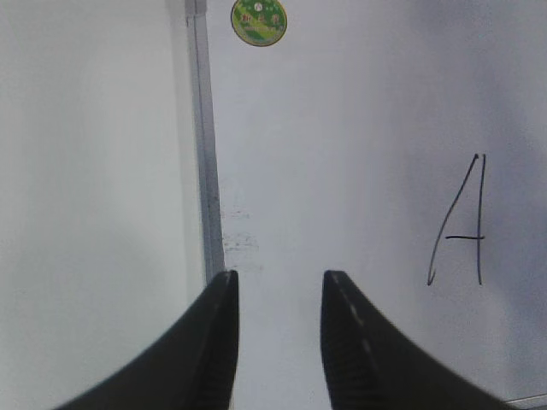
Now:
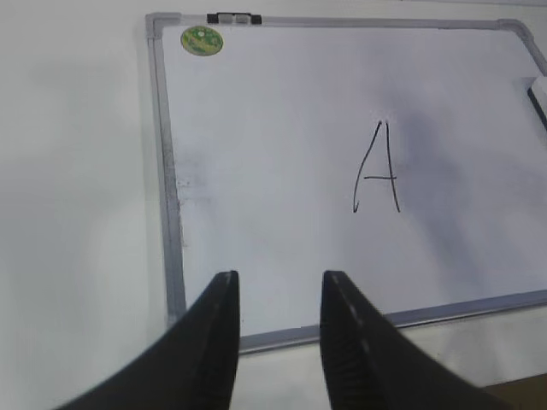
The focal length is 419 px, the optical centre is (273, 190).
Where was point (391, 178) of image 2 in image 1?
[478, 238]
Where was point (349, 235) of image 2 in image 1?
[419, 315]
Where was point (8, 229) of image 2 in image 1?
[25, 302]
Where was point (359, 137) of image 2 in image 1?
[447, 180]
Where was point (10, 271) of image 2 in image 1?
[33, 355]
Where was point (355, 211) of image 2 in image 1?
[429, 284]
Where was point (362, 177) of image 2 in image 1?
[444, 236]
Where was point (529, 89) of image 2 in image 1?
out of view
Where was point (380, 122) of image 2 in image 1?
[476, 156]
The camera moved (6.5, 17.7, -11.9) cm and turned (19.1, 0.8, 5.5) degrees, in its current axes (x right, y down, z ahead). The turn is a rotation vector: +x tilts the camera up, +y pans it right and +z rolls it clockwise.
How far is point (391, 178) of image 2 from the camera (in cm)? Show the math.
Match in image 1: (478, 238)
Lens distortion: small
Without the rotation = (478, 238) rotated by (-19.1, -0.8, -5.5) degrees = (500, 367)
Parallax in y = 367 − 178 = 189 px
Pixels from centre = 367 − 190 = 177 px
Depth = (focal length × move down − pixels from centre × move ahead) ÷ parallax = (419 × 17.7 − 177 × (-11.9)) ÷ 189 = (7416.3 − (-2106.3)) ÷ 189 = 9522.6 ÷ 189 = 50.4 cm
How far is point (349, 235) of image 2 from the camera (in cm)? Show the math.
Match in image 1: (419, 315)
Lens distortion: small
Without the rotation = (419, 315) rotated by (-19.1, -0.8, -5.5) degrees = (457, 471)
Parallax in y = 471 − 235 = 236 px
Pixels from centre = 471 − 190 = 281 px
Depth = (focal length × move down − pixels from centre × move ahead) ÷ parallax = (419 × 17.7 − 281 × (-11.9)) ÷ 236 = (7416.3 − (-3343.9)) ÷ 236 = 10760.2 ÷ 236 = 45.6 cm
